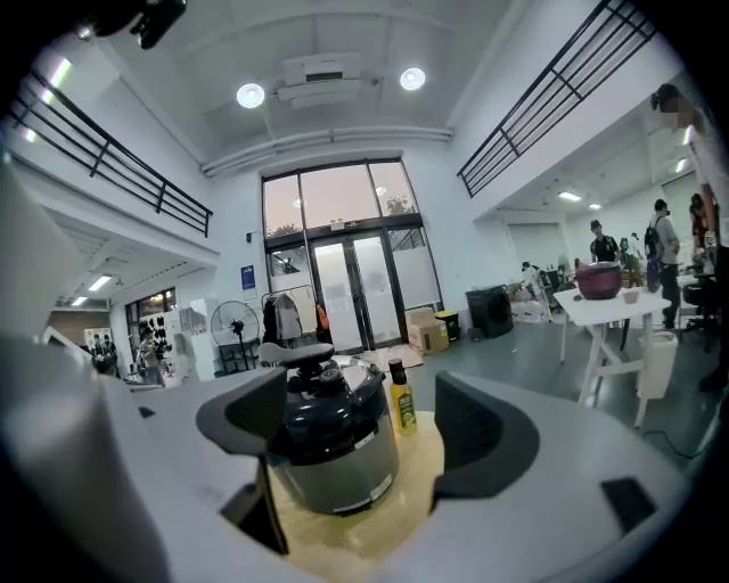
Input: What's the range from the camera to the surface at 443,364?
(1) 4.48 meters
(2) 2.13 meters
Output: 2
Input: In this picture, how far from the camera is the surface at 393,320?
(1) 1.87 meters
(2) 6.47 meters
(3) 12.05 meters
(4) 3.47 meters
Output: 4
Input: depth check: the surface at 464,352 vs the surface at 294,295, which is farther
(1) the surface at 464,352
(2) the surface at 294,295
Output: 2
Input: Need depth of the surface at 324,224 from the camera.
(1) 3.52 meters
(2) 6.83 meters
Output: 1
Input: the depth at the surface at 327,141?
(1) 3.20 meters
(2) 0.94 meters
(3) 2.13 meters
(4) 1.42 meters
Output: 1
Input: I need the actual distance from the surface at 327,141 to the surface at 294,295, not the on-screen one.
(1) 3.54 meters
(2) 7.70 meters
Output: 1
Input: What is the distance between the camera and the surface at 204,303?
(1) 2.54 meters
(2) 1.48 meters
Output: 1
